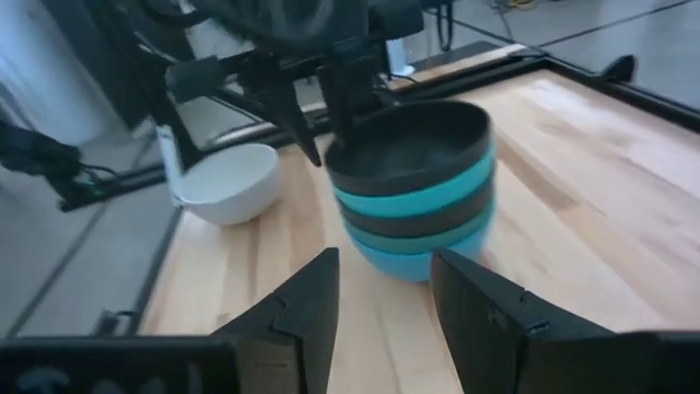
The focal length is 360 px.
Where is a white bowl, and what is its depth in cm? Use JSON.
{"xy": [238, 170], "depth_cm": 58.3}
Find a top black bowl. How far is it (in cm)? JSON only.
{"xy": [419, 142], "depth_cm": 35.3}
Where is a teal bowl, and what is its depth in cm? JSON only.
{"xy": [407, 267], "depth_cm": 30.6}
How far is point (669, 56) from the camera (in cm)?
240.0
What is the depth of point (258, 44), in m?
0.233
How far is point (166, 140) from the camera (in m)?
0.638
